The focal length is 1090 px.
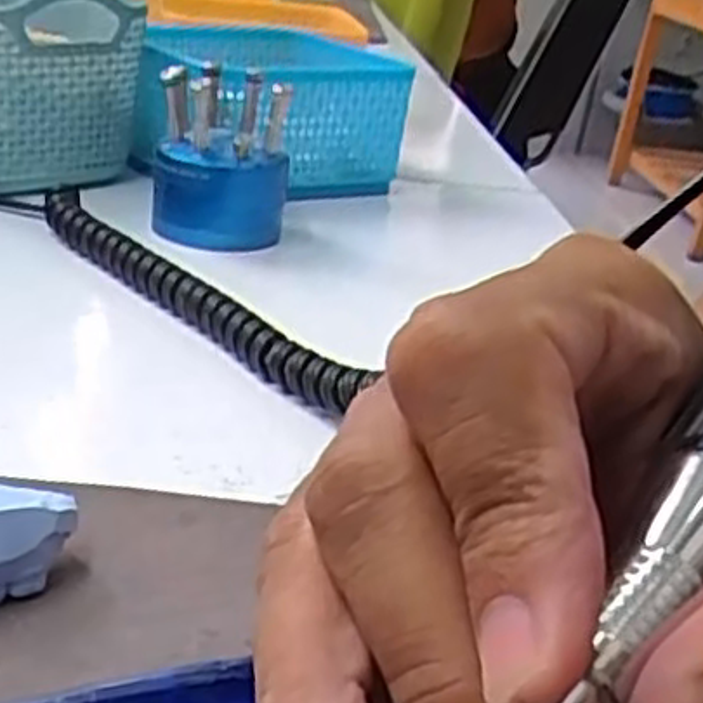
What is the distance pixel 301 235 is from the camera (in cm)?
52.2

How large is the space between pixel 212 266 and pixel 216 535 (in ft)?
0.735

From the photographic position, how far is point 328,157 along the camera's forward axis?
58.0 cm

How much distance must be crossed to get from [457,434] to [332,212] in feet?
1.497

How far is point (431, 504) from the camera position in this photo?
136mm

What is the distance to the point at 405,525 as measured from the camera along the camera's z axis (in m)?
0.135

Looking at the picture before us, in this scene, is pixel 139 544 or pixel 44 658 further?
pixel 139 544

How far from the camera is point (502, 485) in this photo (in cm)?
12.8

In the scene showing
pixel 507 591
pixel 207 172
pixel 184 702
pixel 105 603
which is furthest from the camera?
pixel 207 172

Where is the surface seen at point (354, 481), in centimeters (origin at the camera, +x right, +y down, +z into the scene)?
(0.0, 1.6, 13.8)

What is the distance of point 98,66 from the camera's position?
0.521 meters

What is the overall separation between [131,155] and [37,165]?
0.070m

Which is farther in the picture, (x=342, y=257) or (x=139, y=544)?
(x=342, y=257)

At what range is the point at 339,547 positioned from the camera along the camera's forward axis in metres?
0.139

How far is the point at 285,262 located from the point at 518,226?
0.159m

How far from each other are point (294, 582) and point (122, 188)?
450 millimetres

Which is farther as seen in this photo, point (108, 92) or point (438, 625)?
point (108, 92)

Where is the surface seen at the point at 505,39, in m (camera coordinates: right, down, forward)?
(0.315, -0.648, 2.474)

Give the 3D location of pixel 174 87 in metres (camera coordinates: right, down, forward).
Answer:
(-0.074, -0.109, 0.467)

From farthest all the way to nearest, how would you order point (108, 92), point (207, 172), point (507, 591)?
point (108, 92), point (207, 172), point (507, 591)

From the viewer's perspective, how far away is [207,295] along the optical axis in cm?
39.1

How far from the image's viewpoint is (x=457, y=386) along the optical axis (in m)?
0.132

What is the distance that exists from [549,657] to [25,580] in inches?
5.77
